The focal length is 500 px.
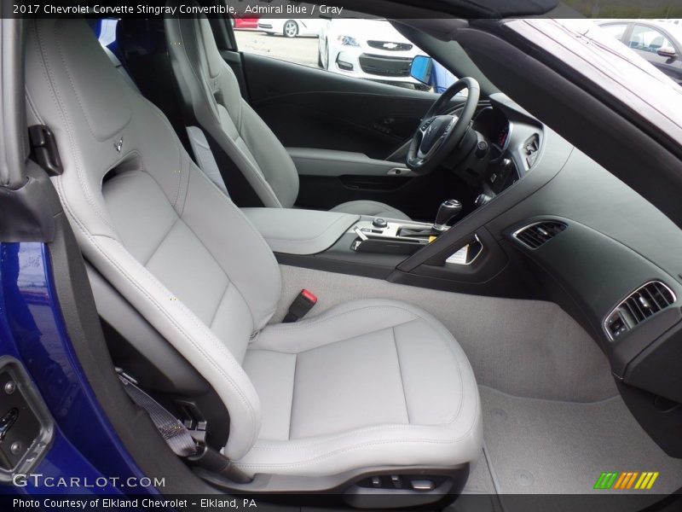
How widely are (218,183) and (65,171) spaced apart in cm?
99

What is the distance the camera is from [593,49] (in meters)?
0.93

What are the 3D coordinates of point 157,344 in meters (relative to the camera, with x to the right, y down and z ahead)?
(-0.32, 0.15, 0.87)

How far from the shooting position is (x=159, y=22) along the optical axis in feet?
5.79

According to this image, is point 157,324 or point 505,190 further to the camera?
point 505,190

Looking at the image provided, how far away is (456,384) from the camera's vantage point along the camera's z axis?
3.71 ft

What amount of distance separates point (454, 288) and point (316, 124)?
1.64 metres

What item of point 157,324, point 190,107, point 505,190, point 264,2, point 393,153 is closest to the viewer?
point 157,324

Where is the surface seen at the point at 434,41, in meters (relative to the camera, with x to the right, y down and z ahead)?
(0.41, -0.95, 2.21)

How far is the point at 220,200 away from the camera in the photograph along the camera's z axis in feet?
4.02

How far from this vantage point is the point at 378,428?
101 centimetres

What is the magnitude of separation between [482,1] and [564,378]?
1.13 meters

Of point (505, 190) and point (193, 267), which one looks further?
point (505, 190)

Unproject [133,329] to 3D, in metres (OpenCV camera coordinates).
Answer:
(-0.35, 0.13, 0.85)

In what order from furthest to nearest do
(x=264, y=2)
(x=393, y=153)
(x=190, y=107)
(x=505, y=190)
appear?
(x=393, y=153)
(x=190, y=107)
(x=505, y=190)
(x=264, y=2)

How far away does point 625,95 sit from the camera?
2.72ft

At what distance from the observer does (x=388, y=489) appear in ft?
3.39

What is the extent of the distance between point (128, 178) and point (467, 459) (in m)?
0.90

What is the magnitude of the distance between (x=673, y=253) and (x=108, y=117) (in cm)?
112

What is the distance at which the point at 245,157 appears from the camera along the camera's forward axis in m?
1.80

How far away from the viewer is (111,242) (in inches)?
32.2

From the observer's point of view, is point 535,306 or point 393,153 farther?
point 393,153

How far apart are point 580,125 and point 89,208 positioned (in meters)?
0.84
